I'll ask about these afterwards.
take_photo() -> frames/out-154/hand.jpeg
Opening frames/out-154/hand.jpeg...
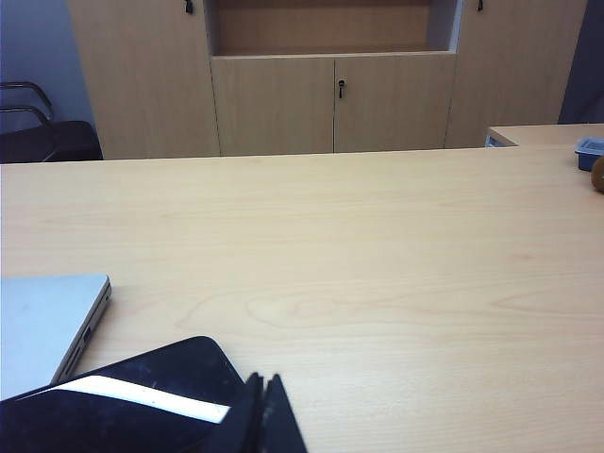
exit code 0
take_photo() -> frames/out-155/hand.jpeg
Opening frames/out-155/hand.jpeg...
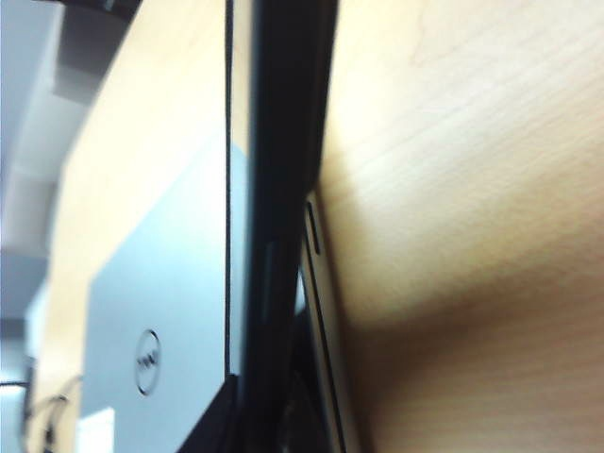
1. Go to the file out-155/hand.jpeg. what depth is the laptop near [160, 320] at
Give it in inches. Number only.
9.8
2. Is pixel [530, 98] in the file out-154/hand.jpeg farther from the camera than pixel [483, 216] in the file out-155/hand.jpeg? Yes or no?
Yes
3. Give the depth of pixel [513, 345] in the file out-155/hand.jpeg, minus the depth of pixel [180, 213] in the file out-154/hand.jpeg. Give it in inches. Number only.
-16.2
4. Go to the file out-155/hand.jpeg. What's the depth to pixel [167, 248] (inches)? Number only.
10.3
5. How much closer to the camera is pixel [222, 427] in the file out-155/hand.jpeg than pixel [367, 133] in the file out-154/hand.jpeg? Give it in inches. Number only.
73.1
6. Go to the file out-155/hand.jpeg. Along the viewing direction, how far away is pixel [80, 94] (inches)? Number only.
73.8
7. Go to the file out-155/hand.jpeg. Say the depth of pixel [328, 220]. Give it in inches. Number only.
7.3
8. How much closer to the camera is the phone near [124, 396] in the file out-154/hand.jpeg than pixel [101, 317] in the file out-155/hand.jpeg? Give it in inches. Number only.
2.9
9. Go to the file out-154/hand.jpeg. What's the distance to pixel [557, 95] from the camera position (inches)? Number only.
75.3
